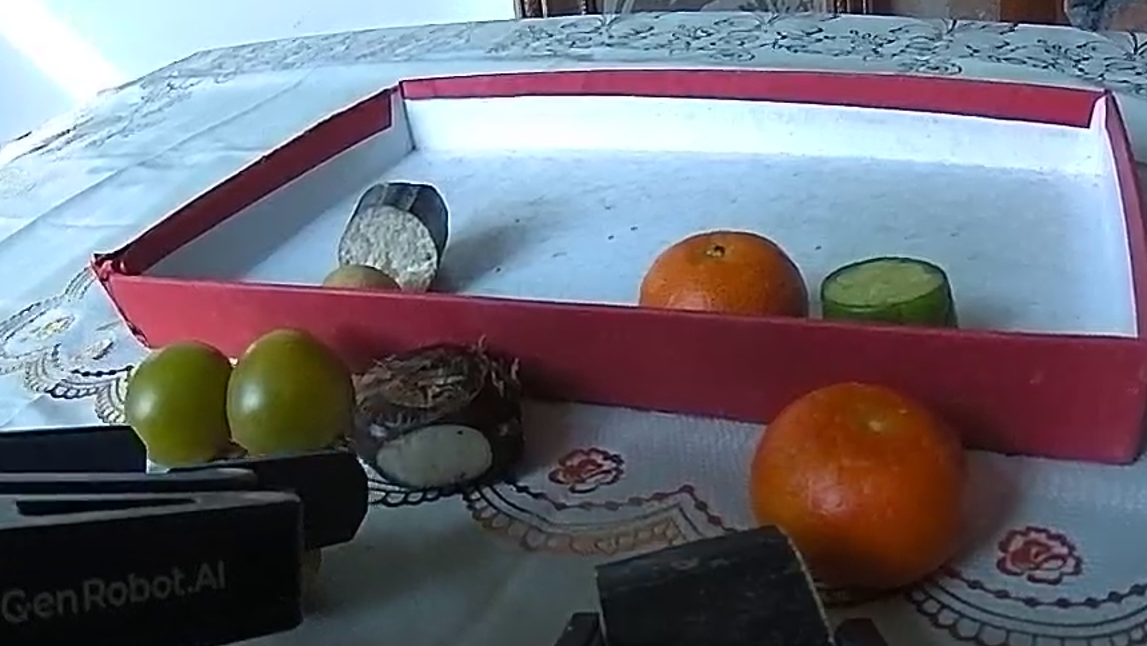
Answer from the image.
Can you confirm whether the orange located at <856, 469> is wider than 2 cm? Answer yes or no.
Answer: yes
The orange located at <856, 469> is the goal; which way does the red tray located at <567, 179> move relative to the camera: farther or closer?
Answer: closer
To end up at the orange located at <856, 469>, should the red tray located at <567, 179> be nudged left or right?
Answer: right
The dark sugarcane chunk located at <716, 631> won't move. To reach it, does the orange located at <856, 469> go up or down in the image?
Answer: down
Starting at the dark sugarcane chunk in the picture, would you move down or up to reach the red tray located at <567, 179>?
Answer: up
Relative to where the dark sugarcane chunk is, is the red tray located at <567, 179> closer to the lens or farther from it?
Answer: farther
